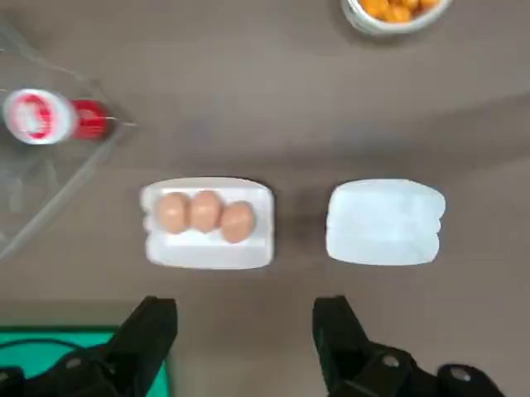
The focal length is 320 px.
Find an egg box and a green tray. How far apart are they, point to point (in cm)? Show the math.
Egg box: at (192, 248), depth ≈ 45.4 cm
Green tray: at (34, 357), depth ≈ 52.7 cm
Difference across the image ≈ 34.0 cm
Depth difference = 52.7 - 45.4 = 7.3 cm
Total distance = sqrt(difference across the image^2 + depth difference^2) = sqrt(34.0^2 + 7.3^2) = 34.8 cm
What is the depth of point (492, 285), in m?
0.465
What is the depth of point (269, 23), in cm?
39.1
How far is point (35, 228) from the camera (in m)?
0.474
